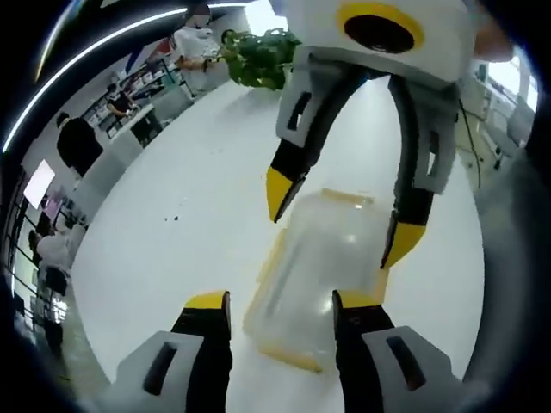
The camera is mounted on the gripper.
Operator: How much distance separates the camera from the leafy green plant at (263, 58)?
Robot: ~435 millimeters
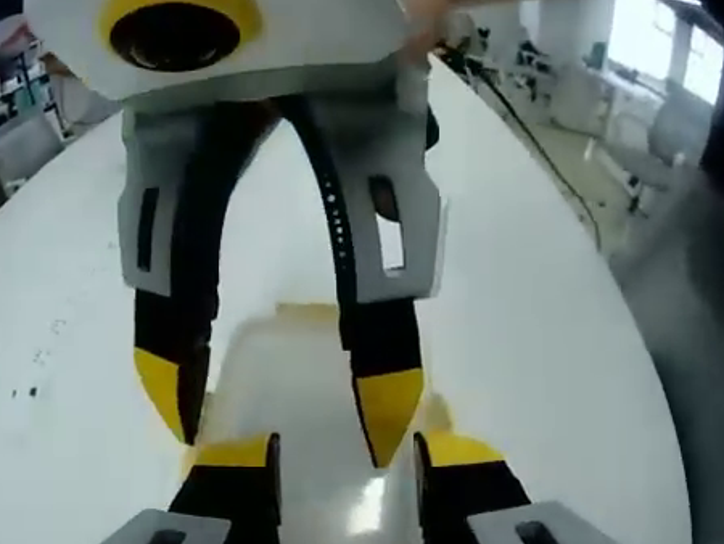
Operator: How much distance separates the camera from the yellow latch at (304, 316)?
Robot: ~279 millimeters
